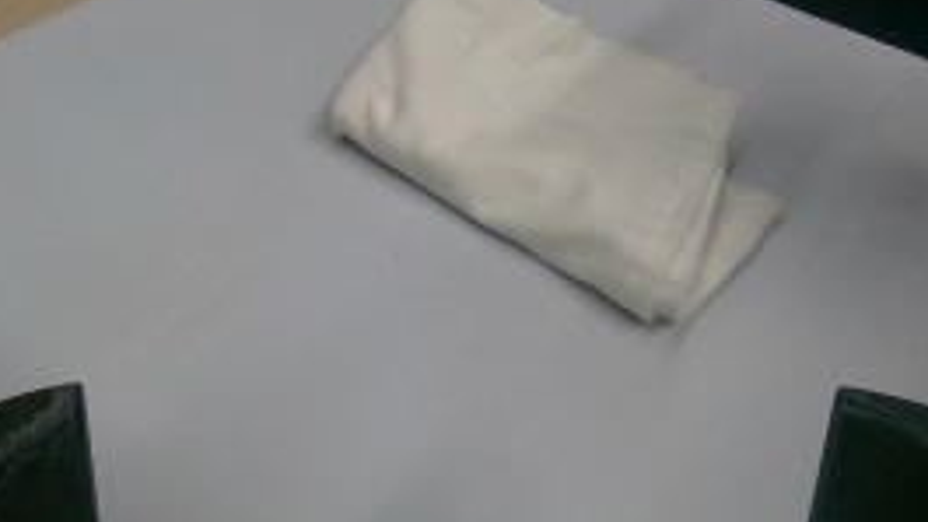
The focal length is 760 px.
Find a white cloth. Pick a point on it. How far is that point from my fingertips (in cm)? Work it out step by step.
Where the fingertips would meet: at (454, 408), depth ≈ 11.2 cm
White cloth: at (558, 131), depth ≈ 35.3 cm
Ahead = object depth - fingertip depth = 35.3 - 11.2 = 24.1 cm
Right of the fingertips ≈ 7.2 cm
Down from the fingertips ≈ -11.5 cm
Total distance = sqrt(ahead^2 + right^2 + down^2) = sqrt(24.1^2 + 7.2^2 + (-11.5)^2) = 27.7 cm
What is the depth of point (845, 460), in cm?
8.2
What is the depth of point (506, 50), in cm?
37.8
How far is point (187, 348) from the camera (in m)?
0.28
